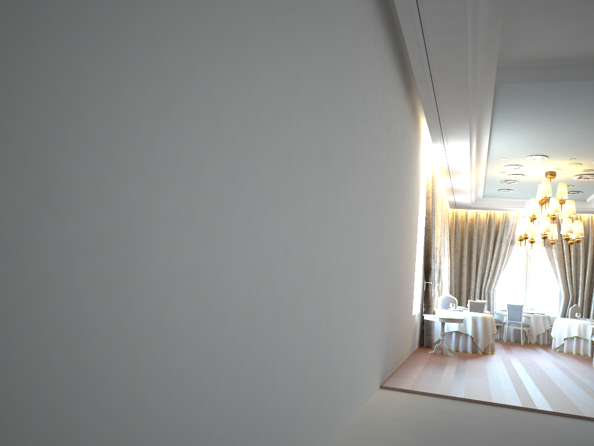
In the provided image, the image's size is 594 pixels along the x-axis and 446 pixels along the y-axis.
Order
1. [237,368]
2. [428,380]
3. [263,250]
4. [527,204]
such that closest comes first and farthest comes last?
[237,368]
[263,250]
[428,380]
[527,204]

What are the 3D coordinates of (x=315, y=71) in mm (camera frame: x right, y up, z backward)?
(124, 1022, -3480)

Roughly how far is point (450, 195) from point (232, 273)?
13.6 m

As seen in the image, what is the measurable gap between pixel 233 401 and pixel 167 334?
0.75 metres

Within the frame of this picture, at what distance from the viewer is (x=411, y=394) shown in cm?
647

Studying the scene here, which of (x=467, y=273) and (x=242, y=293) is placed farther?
(x=467, y=273)

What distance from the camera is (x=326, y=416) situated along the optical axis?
420cm

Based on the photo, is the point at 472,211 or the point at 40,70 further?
the point at 472,211

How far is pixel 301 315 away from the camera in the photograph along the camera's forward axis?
3445 millimetres

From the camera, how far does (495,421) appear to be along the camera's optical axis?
547cm

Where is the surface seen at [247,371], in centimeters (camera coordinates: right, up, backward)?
(-25, -76, -265)

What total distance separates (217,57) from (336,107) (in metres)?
1.95

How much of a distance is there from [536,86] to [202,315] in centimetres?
691

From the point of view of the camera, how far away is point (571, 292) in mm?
15902

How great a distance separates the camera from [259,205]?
8.84 ft

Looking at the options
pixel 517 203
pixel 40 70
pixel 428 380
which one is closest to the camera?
pixel 40 70

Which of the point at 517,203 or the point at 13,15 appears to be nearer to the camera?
the point at 13,15

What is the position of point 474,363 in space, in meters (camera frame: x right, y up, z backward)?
(3.28, -2.60, -9.50)

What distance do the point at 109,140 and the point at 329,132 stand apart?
97.2 inches

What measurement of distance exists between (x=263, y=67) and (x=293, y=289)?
1381 mm

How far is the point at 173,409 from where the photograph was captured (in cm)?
200

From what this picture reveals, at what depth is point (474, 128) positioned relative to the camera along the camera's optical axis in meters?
8.89

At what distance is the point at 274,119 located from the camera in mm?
2836
